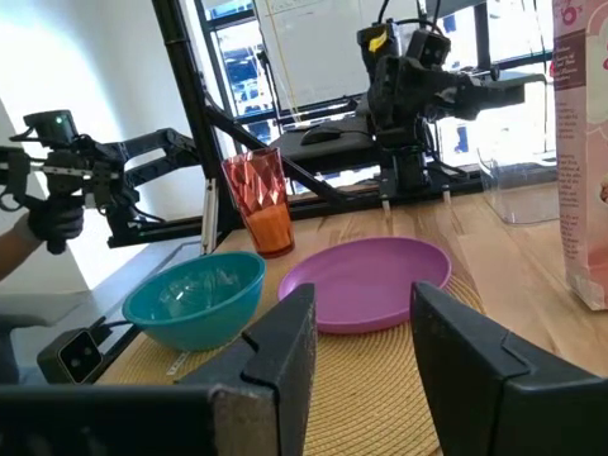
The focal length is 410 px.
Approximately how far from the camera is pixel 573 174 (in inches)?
12.98

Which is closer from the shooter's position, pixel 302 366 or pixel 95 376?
pixel 302 366

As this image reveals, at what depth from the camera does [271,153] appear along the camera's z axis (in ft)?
1.973

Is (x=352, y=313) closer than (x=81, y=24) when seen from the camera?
Yes

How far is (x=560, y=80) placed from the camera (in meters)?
0.305

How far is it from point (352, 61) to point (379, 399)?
311.8 cm

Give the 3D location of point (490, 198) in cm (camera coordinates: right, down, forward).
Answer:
(29.0, -4.6, 62.3)

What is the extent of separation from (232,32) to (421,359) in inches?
148.76

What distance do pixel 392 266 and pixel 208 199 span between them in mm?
409

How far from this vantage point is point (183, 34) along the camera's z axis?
2.286 feet

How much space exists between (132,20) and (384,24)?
2984 millimetres

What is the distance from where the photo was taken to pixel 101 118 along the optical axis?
2870 mm

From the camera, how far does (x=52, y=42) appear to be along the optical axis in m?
2.549

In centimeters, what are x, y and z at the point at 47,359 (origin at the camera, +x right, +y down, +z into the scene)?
(-25.0, 12.8, 41.3)

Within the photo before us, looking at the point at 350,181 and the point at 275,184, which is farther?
the point at 350,181

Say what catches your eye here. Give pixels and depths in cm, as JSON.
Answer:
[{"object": "plate", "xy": [362, 281], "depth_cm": 49.2}]

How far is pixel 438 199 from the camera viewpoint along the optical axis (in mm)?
730

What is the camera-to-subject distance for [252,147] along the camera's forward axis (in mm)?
752
